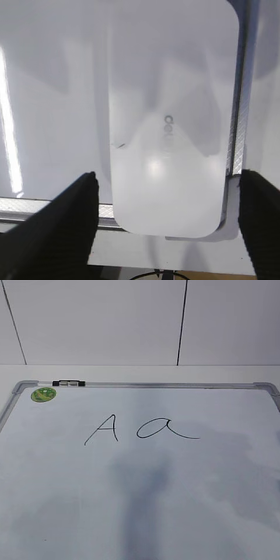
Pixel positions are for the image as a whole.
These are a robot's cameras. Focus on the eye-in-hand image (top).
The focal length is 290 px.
Measured along the approach axis, the fingertips are short of the white eraser at [170, 114] by 0.032 m.
To bring the jaws onto the white eraser at [170, 114] vertically in the wrist view, the gripper should travel 0.022 m up.
